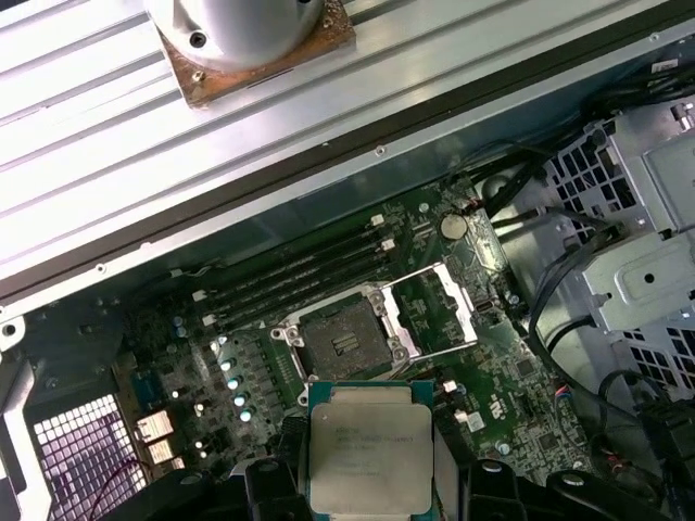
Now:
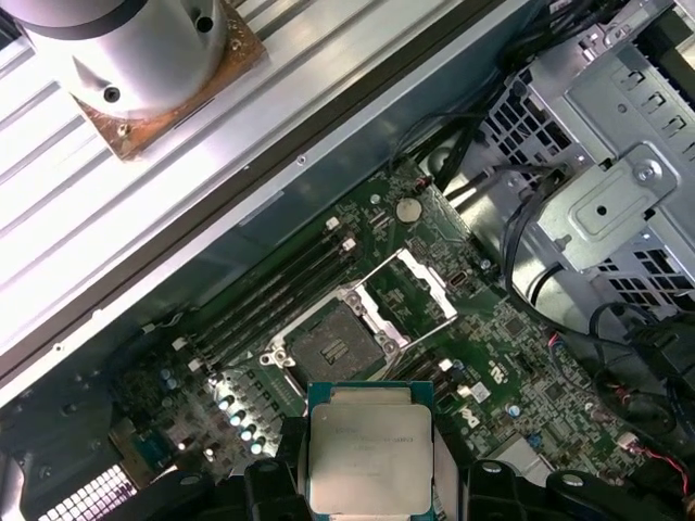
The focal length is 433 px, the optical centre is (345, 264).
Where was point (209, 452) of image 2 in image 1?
[199, 407]
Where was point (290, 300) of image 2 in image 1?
[315, 283]
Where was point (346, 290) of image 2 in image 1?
[373, 288]
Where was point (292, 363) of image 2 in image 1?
[301, 344]
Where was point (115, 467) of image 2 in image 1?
[110, 396]
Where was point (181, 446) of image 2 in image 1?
[175, 394]
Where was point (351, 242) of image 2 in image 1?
[390, 243]
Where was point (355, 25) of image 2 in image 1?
[448, 34]
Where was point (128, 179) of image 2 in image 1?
[191, 124]
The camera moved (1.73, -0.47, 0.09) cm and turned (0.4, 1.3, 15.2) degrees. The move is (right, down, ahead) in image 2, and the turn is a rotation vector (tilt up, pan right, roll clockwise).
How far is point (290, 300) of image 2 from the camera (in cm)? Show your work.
Match in image 1: (315, 283)
Lens distortion: small
Without the rotation = (315, 283) rotated by (-0.4, -1.3, -15.2) degrees = (312, 295)
Shift in x = 312 - 290 = 22 px
Pixels from centre = 312 - 345 = -33 px
Depth = (focal length * move right - pixels from centre * move ahead) / shift = (433 * 1.73 - (-33) * 0.09) / 22 = (749.09 - (-2.97)) / 22 = 752.06 / 22 = 34.2 cm
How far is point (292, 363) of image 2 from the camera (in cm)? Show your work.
Match in image 1: (301, 344)
Lens distortion: small
Without the rotation = (301, 344) rotated by (-0.4, -1.3, -15.2) degrees = (314, 357)
Shift in x = 314 - 292 = 22 px
Pixels from centre = 314 - 345 = -31 px
Depth = (focal length * move right - pixels from centre * move ahead) / shift = (433 * 1.73 - (-31) * 0.09) / 22 = (749.09 - (-2.79)) / 22 = 751.88 / 22 = 34.2 cm
